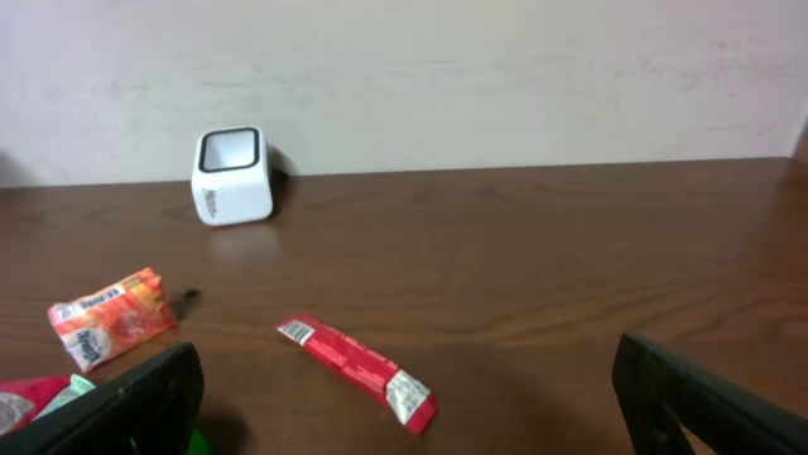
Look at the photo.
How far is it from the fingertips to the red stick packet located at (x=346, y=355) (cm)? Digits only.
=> 20.8
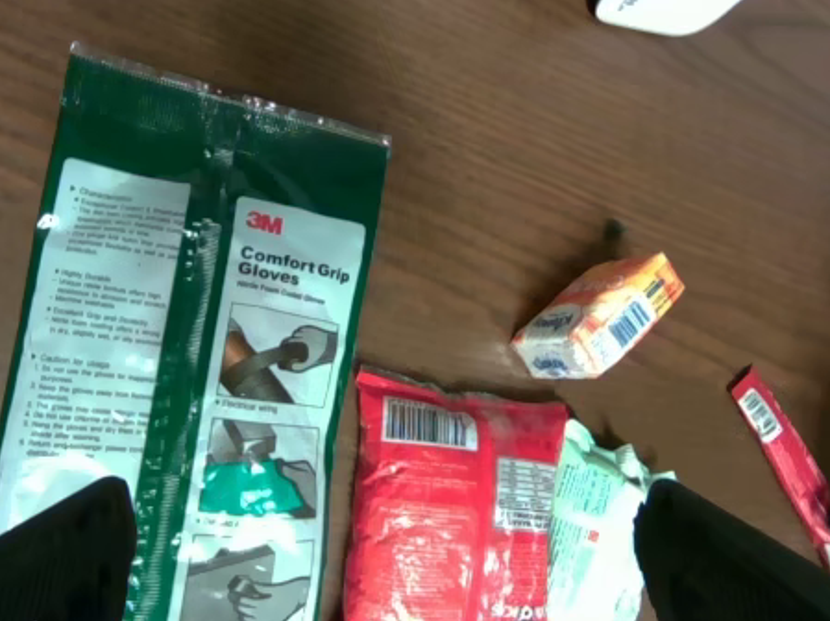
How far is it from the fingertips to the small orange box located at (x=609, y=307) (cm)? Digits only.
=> 21.6
